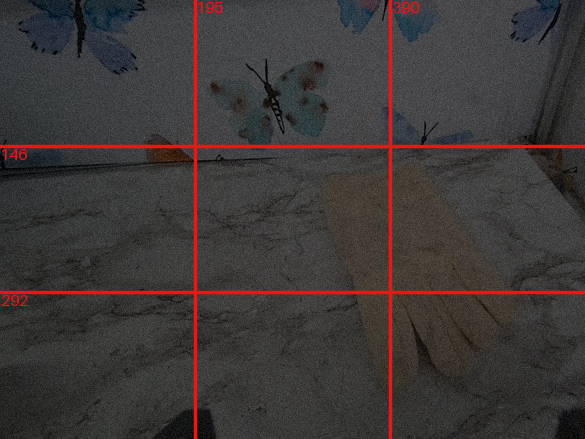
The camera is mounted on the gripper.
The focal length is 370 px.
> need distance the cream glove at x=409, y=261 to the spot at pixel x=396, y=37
The spot at pixel x=396, y=37 lies at a distance from the cream glove at x=409, y=261 of about 10.0 inches.
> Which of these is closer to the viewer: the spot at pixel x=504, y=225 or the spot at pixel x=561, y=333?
The spot at pixel x=504, y=225 and the spot at pixel x=561, y=333 differ in depth, and the closer of them is the spot at pixel x=561, y=333.
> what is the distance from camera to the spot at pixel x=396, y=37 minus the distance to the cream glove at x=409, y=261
Measured from the camera, the spot at pixel x=396, y=37 sits behind the cream glove at x=409, y=261 by 3.9 inches.
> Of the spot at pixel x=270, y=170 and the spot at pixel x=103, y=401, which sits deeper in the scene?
Ranking the spot at pixel x=270, y=170 and the spot at pixel x=103, y=401 by depth, the farther comes out as the spot at pixel x=270, y=170.
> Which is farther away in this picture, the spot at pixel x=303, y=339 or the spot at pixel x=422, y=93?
Of the spot at pixel x=303, y=339 and the spot at pixel x=422, y=93, the more distant from the viewpoint is the spot at pixel x=422, y=93.
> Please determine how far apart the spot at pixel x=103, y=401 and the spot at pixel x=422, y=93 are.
The spot at pixel x=103, y=401 and the spot at pixel x=422, y=93 sit about 17.0 inches from each other.
